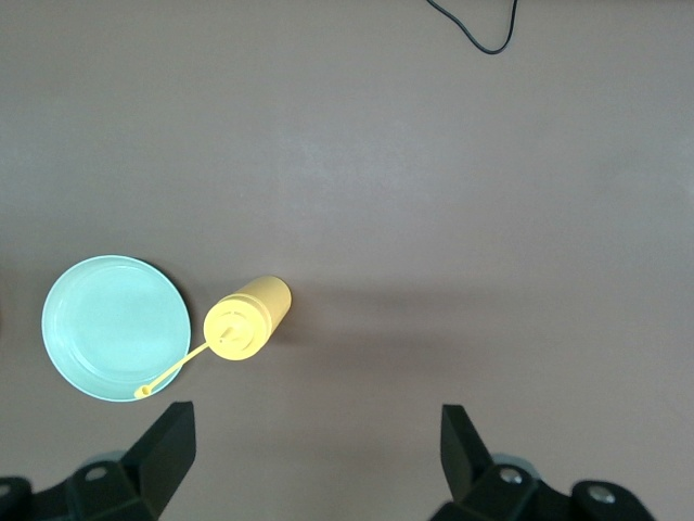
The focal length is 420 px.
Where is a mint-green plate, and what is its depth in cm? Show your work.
Pixel: (116, 322)
Opposite edges: (58, 371), (165, 278)
Size in pixels = sqrt((165 - 58)**2 + (371 - 278)**2) = 142 px
Physical size ~ 19.5 cm
Depth = focal length * physical size / size in pixels = 420 * 19.5 / 142 = 57.7 cm
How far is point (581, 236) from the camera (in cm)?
55.6
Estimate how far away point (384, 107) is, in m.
0.543
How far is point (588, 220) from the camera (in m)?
0.554
